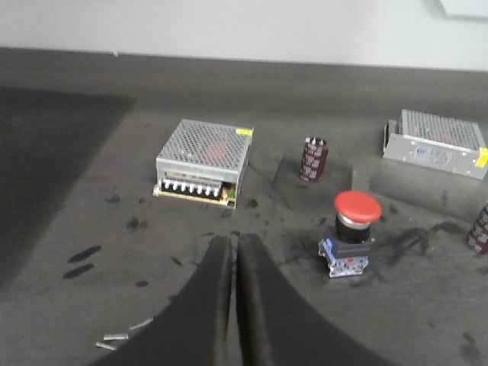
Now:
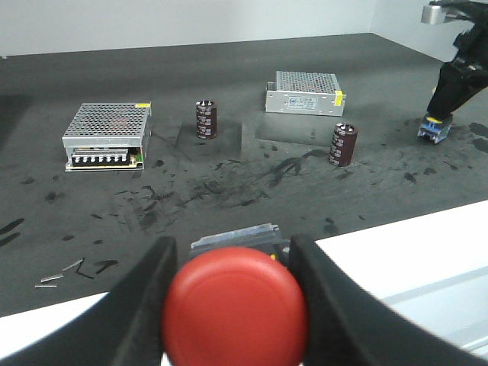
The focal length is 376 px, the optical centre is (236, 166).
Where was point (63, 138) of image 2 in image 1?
[157, 159]
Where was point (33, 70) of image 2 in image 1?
[140, 71]
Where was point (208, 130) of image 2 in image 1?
[313, 173]
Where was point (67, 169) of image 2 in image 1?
[155, 193]
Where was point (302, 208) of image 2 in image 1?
[430, 309]
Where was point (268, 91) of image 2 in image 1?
[392, 134]
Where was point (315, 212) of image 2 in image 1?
[448, 319]
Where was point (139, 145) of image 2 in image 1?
[235, 181]
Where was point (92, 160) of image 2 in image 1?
[182, 189]
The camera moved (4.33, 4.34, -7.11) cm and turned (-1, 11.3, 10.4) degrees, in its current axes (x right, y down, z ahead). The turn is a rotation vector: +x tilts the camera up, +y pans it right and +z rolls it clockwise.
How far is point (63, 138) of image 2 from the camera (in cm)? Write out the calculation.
Match in image 1: (157, 159)
Lens distortion: small
Corrected for the turn = (157, 159) rotated by (1, -11.3, -10.4) degrees = (75, 174)
Disparity in y = 174 - 138 = 36 px
Pixels from centre = 174 - 166 = 8 px
Depth = (focal length * move down - pixels from centre * move ahead) / disparity = (376 * 4.34 - 8 * (-7.11)) / 36 = (1631.84 - (-56.88)) / 36 = 1688.72 / 36 = 46.9 cm
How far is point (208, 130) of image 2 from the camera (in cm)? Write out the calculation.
Match in image 1: (313, 173)
Lens distortion: small
Corrected for the turn = (313, 173) rotated by (1, -11.3, -10.4) degrees = (238, 159)
Disparity in x = 238 - 208 = 30 px
Pixels from centre = 238 - 236 = 2 px
Depth = (focal length * move right - pixels from centre * move ahead) / disparity = (376 * 4.33 - 2 * (-7.11)) / 30 = (1628.08 - (-14.22)) / 30 = 1642.3 / 30 = 54.7 cm
